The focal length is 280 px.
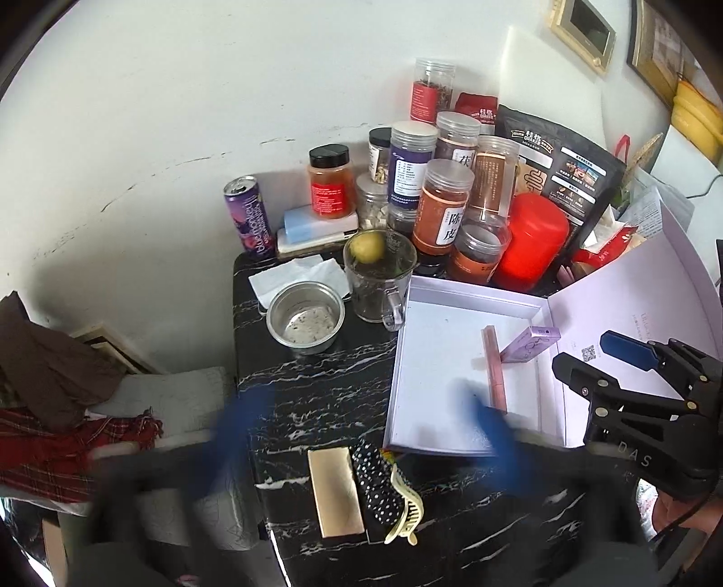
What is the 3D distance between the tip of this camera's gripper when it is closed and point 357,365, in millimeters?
233

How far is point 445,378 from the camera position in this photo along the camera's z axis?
34.4 cm

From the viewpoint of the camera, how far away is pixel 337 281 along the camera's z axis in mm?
403

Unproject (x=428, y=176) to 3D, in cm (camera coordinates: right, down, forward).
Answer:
(7.7, -14.7, 28.6)

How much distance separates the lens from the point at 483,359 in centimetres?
35.8

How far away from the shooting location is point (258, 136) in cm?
33.0

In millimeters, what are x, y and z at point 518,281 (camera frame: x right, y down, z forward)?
(257, -39, 397)

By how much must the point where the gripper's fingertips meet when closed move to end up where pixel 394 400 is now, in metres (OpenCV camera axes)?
(0.036, 0.067, 0.153)

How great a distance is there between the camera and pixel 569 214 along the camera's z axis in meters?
0.352

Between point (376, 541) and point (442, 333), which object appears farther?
point (442, 333)

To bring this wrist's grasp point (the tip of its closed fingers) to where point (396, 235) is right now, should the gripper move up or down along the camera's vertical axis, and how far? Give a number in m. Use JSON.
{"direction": "up", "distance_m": 0.128}

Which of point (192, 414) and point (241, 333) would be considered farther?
point (192, 414)

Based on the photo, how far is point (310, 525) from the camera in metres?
0.241

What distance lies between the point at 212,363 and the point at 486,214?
0.811 meters

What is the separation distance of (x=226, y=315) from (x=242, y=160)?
386 millimetres

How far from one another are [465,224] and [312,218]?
0.235m

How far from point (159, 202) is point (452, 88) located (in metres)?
0.486

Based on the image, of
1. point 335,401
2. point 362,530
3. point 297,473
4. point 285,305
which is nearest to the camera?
point 362,530

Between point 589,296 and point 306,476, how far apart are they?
1.407 ft

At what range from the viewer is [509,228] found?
35.7 cm

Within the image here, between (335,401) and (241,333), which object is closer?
(335,401)

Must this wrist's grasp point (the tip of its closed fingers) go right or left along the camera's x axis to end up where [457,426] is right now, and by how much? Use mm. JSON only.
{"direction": "right", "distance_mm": 122}

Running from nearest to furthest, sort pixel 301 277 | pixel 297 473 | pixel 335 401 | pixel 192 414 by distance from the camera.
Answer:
pixel 297 473
pixel 335 401
pixel 301 277
pixel 192 414

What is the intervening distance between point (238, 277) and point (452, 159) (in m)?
0.381

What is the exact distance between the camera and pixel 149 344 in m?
0.607

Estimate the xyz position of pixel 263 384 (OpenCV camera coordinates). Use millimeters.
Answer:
(-128, 104, 342)

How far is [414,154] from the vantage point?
0.295 meters
